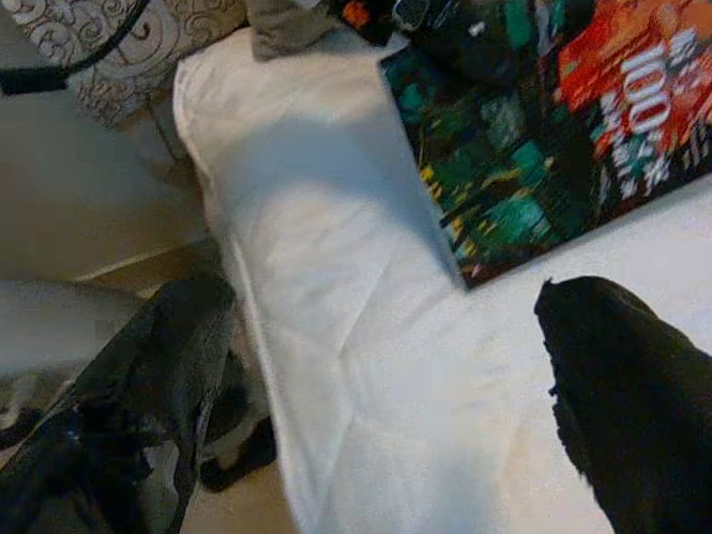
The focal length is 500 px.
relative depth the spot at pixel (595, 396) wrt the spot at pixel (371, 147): -257 millimeters.
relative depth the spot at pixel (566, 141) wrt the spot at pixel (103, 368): 197 millimeters.
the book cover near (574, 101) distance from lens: 258 millimeters.
